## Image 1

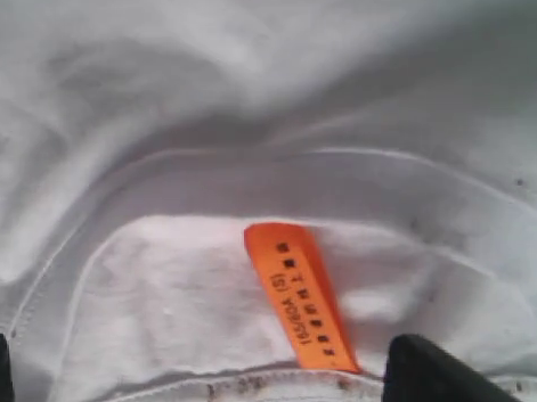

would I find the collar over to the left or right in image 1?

left

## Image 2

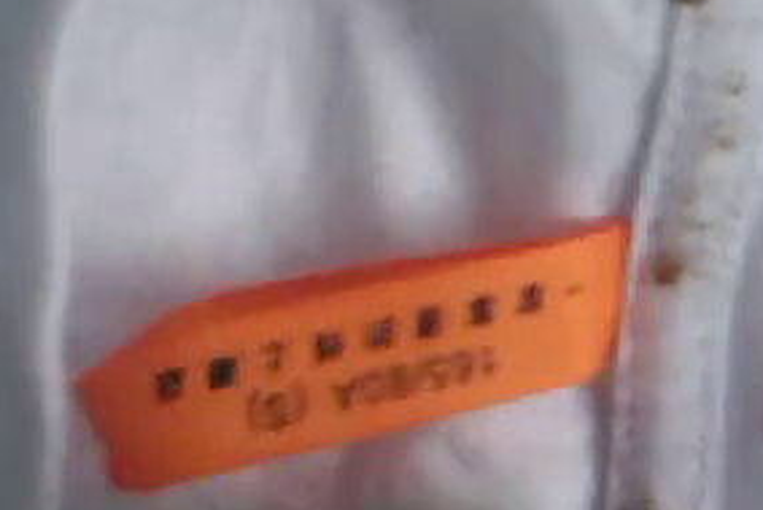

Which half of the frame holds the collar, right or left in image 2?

right

